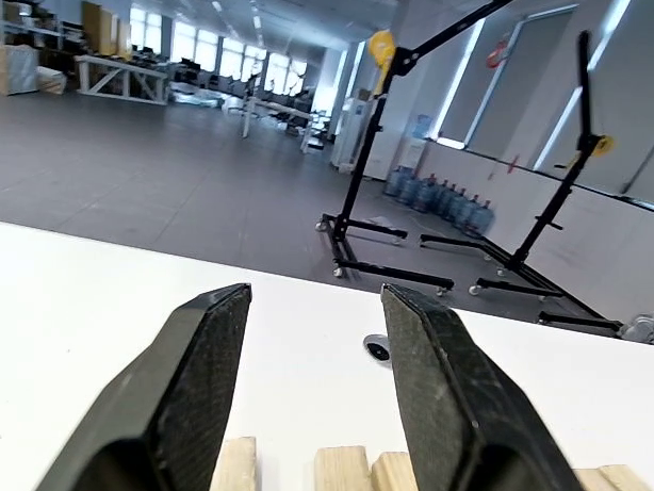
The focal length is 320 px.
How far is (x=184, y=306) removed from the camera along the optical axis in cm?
7.4

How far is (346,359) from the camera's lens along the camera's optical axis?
12.49 inches

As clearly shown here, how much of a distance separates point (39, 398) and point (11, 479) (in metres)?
0.056

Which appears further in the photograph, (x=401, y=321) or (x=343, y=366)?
(x=343, y=366)

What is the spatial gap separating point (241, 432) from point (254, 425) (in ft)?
0.036

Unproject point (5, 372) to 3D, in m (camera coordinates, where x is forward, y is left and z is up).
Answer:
(0.220, 0.229, -0.090)

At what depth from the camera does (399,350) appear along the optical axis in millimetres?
82

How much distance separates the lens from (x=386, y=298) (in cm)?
9.5

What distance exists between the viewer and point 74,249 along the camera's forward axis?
36.3cm

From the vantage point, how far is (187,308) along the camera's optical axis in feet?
0.238

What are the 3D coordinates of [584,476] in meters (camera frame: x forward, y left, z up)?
(0.241, -0.203, -0.182)

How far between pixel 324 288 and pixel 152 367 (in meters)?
0.369

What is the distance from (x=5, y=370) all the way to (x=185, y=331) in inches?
10.43

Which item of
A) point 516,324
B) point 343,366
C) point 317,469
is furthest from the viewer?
point 516,324

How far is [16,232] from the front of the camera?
0.365 m

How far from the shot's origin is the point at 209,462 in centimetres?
6.6

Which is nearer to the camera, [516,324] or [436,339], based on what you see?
[436,339]

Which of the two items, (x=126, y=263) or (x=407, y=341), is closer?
(x=407, y=341)

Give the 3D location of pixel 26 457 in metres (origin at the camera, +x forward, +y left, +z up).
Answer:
(0.177, 0.178, -0.125)

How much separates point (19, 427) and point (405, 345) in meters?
0.256

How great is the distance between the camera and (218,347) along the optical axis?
0.073 metres

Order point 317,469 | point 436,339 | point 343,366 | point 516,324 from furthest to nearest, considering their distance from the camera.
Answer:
point 516,324, point 343,366, point 317,469, point 436,339

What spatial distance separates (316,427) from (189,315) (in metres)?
0.210
